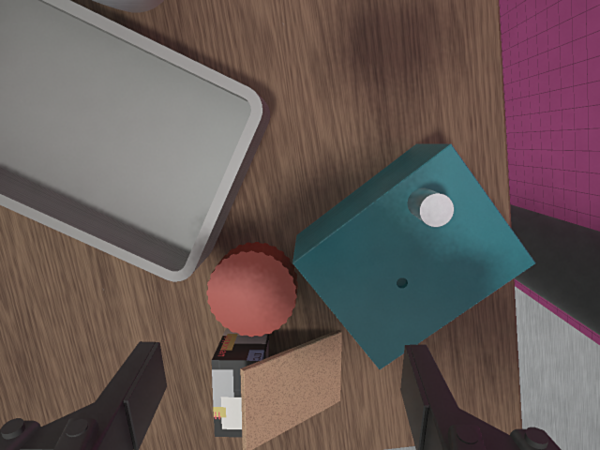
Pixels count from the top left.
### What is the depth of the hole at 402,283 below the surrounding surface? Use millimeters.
4 millimeters

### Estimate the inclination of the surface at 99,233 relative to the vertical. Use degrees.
2°

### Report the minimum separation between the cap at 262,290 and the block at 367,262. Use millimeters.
14 millimeters

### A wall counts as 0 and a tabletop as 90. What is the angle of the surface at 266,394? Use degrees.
48°

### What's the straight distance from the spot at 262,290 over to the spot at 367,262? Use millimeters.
80 millimeters

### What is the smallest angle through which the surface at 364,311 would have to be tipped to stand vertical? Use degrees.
90°

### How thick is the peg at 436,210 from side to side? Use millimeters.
15 millimeters

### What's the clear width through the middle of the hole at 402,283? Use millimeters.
6 millimeters

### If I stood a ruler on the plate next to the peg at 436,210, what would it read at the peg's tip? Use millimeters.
24 millimeters

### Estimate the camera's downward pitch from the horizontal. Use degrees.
79°

